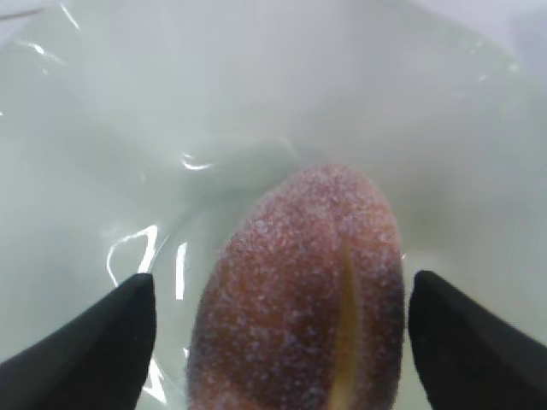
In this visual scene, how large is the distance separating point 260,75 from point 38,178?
0.080 metres

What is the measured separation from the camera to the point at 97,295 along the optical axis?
0.519 feet

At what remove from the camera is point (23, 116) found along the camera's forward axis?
0.127m

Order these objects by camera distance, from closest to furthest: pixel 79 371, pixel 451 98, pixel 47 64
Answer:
1. pixel 79 371
2. pixel 47 64
3. pixel 451 98

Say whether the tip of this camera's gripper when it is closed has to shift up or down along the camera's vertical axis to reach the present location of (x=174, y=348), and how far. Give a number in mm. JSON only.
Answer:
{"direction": "down", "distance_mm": 29}

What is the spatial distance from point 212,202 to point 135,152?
3.4 cm

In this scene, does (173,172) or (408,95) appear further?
(173,172)

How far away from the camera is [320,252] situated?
101 millimetres

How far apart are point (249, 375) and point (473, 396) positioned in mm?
47

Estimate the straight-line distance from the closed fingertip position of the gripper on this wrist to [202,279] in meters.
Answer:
0.052

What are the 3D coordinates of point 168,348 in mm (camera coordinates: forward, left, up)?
(161, 40, -60)

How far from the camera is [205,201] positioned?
16.6 cm

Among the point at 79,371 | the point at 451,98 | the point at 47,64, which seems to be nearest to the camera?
the point at 79,371

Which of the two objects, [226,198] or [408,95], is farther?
[226,198]

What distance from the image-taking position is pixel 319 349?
0.095 meters

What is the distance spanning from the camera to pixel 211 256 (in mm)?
163

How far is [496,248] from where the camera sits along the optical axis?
14.4 cm

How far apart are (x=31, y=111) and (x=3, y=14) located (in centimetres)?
7.3

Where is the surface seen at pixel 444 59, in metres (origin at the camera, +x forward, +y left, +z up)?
(0.145, -0.058, 0.045)

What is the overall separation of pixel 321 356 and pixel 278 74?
3.57 inches

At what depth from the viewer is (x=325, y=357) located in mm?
95

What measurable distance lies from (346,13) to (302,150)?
0.167ft

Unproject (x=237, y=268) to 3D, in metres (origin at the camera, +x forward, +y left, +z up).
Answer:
(0.104, 0.009, -0.019)

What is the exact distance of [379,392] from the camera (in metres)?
0.098

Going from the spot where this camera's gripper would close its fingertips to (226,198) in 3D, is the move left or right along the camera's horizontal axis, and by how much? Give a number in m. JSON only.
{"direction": "left", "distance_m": 0.021}

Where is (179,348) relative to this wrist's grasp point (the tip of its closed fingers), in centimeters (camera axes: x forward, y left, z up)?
(4.1, 3.8, -2.9)

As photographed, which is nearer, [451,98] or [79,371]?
[79,371]
